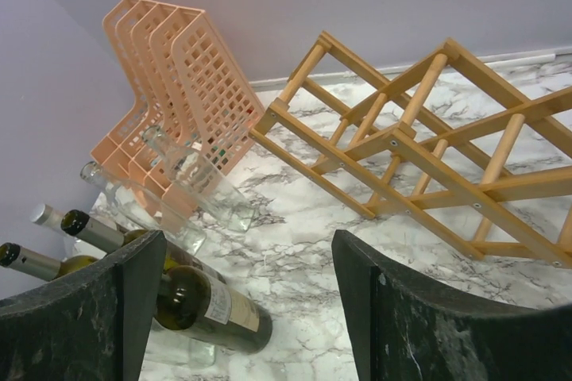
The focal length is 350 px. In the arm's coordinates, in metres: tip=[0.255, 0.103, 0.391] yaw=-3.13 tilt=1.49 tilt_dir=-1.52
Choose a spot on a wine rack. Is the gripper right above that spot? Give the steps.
Wine rack: at (399, 144)
Spot straight below the gripper: (385, 364)
Error right in the picture: about 0.076 m
Error up in the picture: about 0.150 m
Picture right, in the arm's axes = (cos(yaw), sin(yaw)) = (cos(-3.13), sin(-3.13)) = (-1.000, -0.012)
Picture up, in the arm's axes = (-sin(yaw), cos(yaw)) = (0.012, -1.000)
Move = error right * picture right + error up * picture up = 0.076 * (-1.000, -0.012) + 0.150 * (0.012, -1.000) = (-0.074, -0.151) m
Goal = tip + move = (0.255, 0.103) + (-0.074, -0.151) = (0.181, -0.048) m
Length of the move = sqrt((-0.074)^2 + (-0.151)^2) = 0.168 m
Lined up (within 0.02 m)? 0.168 >= 0.02, so no
